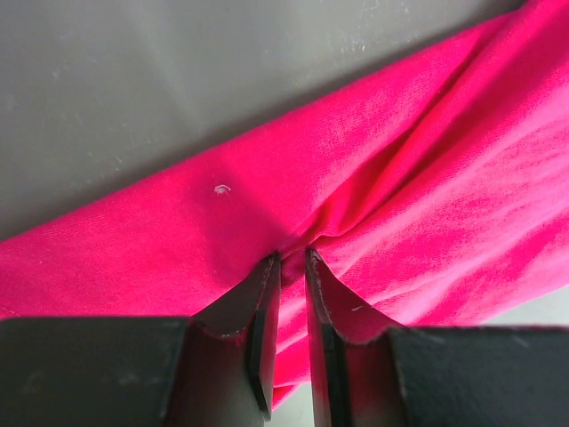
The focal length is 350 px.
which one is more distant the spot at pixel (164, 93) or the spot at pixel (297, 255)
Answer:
The spot at pixel (297, 255)
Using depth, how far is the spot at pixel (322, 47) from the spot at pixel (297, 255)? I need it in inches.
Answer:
Approximately 3.0 in
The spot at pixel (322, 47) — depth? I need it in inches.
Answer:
Approximately 4.0 in
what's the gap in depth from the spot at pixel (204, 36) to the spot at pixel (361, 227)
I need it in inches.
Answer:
Approximately 1.7 in
